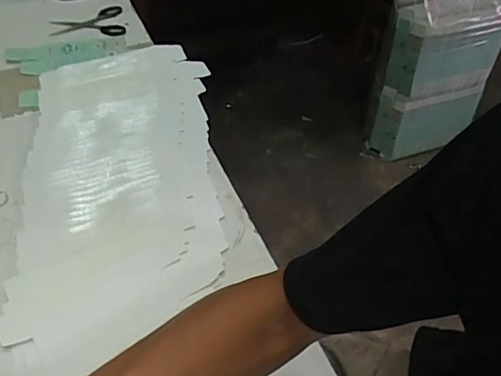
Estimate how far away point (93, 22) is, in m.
0.912
